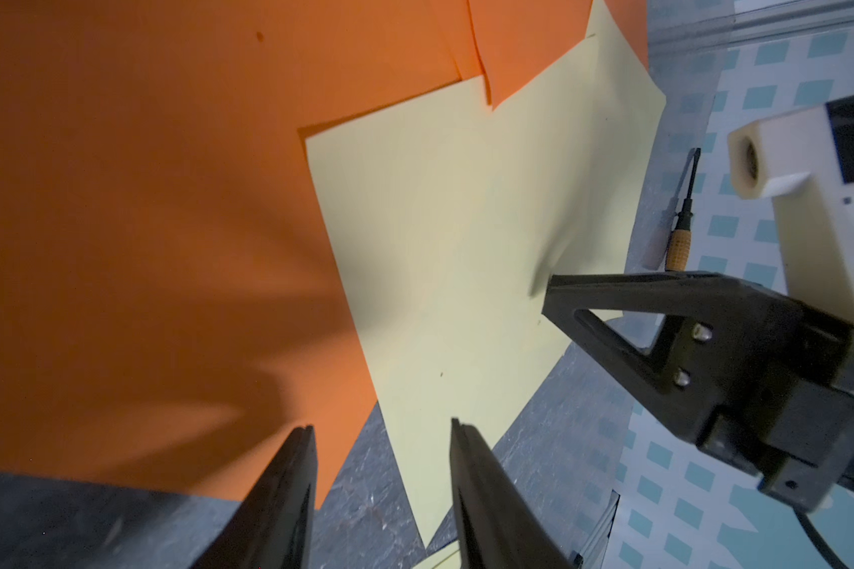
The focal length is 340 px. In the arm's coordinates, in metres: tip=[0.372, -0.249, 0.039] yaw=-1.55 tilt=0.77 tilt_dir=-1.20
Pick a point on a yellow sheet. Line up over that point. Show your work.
Yellow sheet: at (451, 185)
Spot straight below the gripper: (330, 407)
Error right in the image ≈ 0.055 m
Error up in the image ≈ 0.068 m
Image right, in the arm's axes = (cos(yaw), sin(yaw)) = (cos(-1.55), sin(-1.55)) = (0.021, -1.000)
Image up, in the arm's axes = (-sin(yaw), cos(yaw)) = (1.000, 0.021)
Move = error right × image right + error up × image up = 0.055 × (0.021, -1.000) + 0.068 × (1.000, 0.021) = (0.069, -0.054) m
Target = tip + move = (0.372, -0.249) + (0.069, -0.054) = (0.441, -0.303) m
Distance to move = √(0.069² + (-0.054)²) = 0.088 m
Lined up already (within 0.02 m)? 0.088 ≥ 0.02, so no
